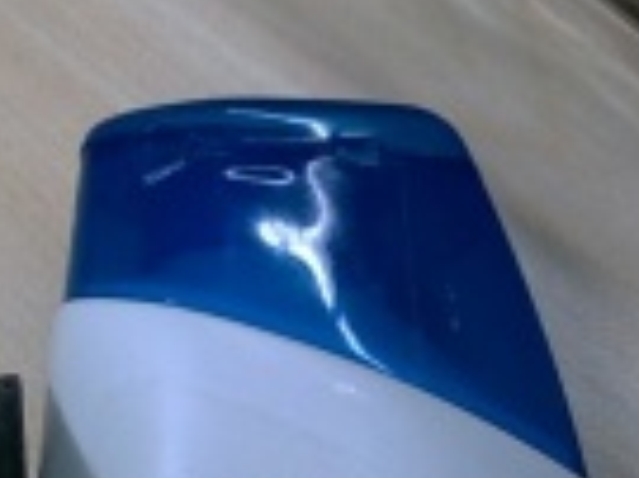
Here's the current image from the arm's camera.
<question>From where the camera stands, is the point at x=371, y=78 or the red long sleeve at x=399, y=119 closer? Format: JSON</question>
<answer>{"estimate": null}</answer>
